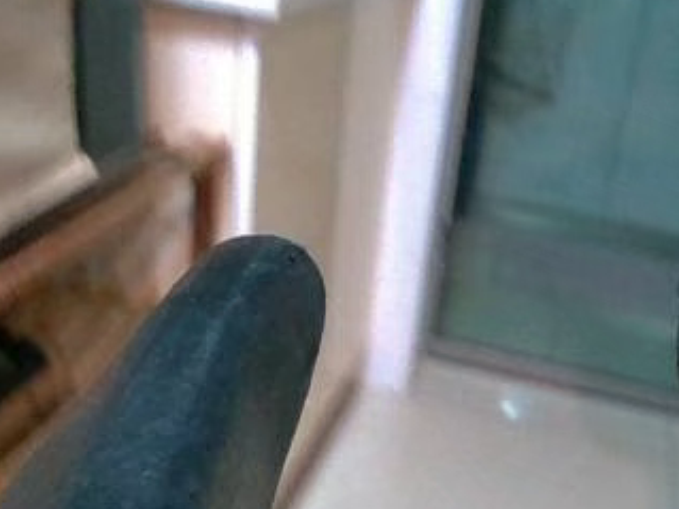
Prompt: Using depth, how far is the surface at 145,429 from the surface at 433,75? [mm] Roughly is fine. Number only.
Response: 1260

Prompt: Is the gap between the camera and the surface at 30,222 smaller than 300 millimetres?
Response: Nope.

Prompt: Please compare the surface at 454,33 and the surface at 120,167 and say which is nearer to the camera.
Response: surface at 120,167

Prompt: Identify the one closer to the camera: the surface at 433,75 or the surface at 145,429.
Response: surface at 145,429

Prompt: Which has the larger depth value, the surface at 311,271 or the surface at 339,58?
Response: surface at 339,58

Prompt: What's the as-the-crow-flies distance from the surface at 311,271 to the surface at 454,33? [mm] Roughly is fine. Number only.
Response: 1208

